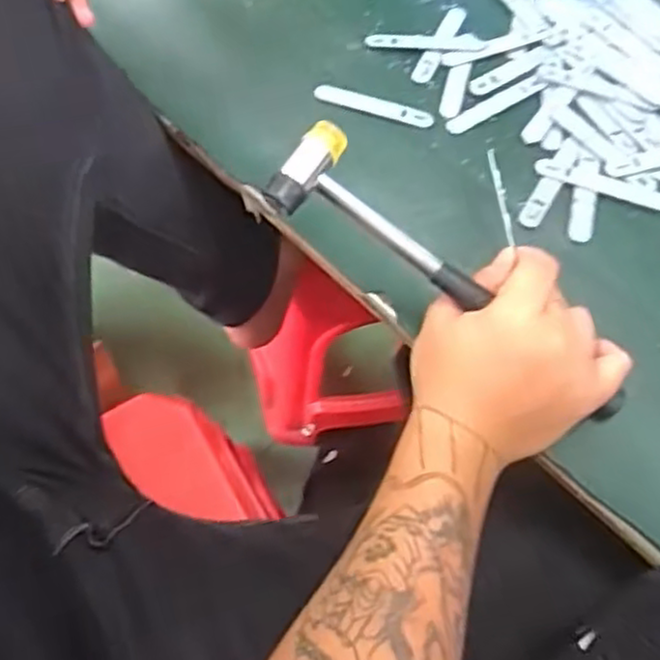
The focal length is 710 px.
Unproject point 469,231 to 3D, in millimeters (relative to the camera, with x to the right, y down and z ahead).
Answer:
(100, -73, 517)

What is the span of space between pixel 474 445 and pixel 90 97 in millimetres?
320

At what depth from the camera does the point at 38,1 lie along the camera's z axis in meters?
0.400

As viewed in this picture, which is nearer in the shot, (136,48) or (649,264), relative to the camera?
(649,264)

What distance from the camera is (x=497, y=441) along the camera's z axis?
1.365ft

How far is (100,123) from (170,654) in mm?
327

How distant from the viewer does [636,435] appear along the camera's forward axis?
451mm

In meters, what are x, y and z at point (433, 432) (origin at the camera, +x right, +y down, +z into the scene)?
(0.057, 0.056, 0.408)

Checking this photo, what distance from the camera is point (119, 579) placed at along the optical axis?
16.81 inches

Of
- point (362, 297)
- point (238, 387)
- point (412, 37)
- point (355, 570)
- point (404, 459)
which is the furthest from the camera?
point (238, 387)

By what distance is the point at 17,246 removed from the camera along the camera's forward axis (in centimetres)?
45.2

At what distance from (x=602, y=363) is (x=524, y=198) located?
148 mm

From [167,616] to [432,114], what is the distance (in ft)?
1.311

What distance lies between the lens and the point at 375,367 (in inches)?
48.53

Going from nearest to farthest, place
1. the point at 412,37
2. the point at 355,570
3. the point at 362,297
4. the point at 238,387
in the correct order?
the point at 355,570 < the point at 362,297 < the point at 412,37 < the point at 238,387

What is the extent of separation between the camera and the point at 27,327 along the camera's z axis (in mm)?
471

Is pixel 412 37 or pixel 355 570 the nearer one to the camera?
pixel 355 570

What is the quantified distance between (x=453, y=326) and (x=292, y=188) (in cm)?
12.6

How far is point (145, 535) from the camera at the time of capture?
1.548 ft

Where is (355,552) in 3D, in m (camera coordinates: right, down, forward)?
(0.012, 0.112, 0.371)

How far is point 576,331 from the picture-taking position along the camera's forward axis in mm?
423

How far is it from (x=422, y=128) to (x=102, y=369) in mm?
682

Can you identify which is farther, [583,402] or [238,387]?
[238,387]
